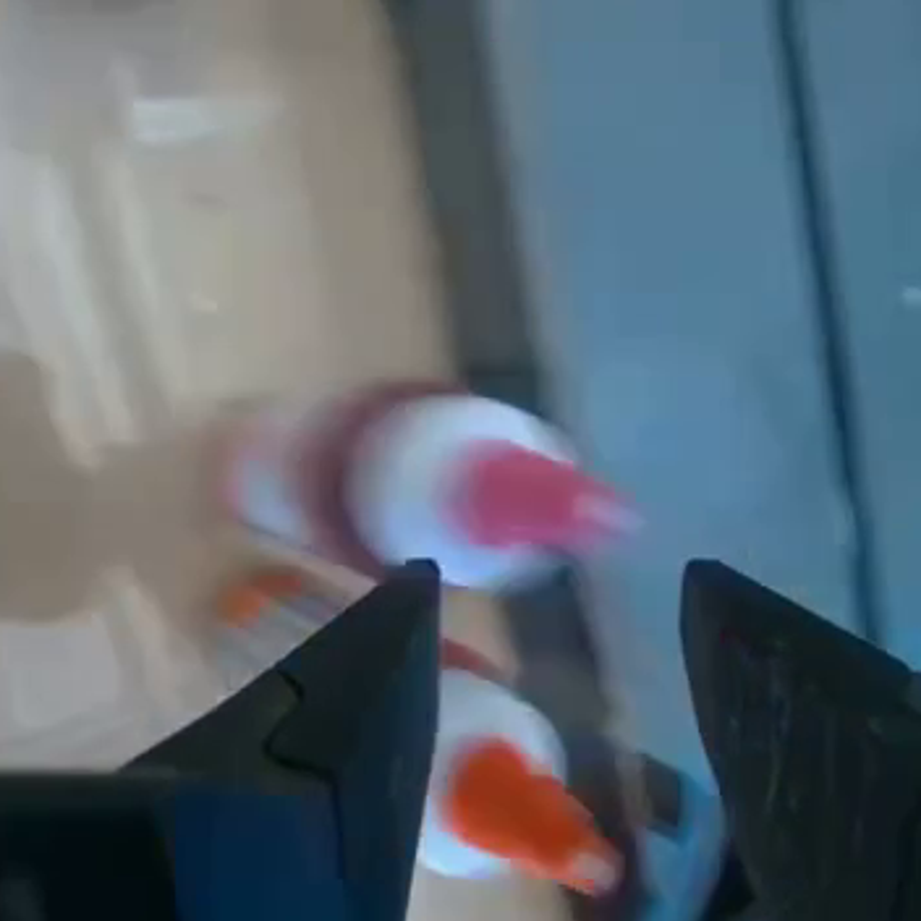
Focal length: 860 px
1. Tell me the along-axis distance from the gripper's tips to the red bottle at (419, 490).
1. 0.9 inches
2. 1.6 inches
2.
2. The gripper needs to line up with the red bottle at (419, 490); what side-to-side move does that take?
Left: 0.7 inches.
